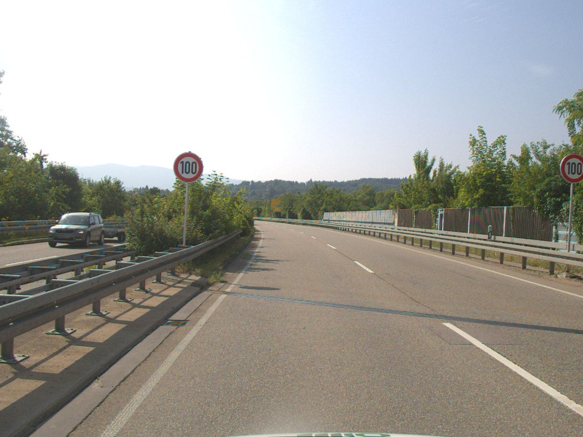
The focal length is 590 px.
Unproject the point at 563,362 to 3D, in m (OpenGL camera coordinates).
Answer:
(2.99, -1.51, -6.38)

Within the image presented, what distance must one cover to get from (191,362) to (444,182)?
3838cm

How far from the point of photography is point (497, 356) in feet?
21.9

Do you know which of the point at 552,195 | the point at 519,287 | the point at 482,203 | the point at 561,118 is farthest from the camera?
the point at 482,203

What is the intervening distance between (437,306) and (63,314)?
6794mm

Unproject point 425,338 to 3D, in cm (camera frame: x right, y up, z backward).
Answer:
(177, -151, -772)

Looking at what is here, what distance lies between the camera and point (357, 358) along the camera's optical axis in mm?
6501

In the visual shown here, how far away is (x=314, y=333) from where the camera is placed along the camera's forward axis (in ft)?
26.2

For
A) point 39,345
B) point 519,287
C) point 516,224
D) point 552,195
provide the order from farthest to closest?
point 516,224 → point 552,195 → point 519,287 → point 39,345

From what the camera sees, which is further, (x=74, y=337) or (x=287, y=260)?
(x=287, y=260)

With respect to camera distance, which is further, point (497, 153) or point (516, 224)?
point (497, 153)

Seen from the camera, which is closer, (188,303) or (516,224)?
(188,303)

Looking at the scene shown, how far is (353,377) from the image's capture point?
586cm

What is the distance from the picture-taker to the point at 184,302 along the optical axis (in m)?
10.4

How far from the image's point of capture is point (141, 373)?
589 cm

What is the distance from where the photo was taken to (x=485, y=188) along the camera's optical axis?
30502mm

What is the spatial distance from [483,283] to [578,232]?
8.28m

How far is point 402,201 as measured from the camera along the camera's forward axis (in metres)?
50.4

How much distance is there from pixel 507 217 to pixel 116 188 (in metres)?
56.9

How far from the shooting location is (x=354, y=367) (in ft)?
20.1

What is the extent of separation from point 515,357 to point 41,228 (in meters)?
31.5

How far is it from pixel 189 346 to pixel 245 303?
3593mm

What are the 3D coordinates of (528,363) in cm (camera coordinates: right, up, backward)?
(259, -151, -634)
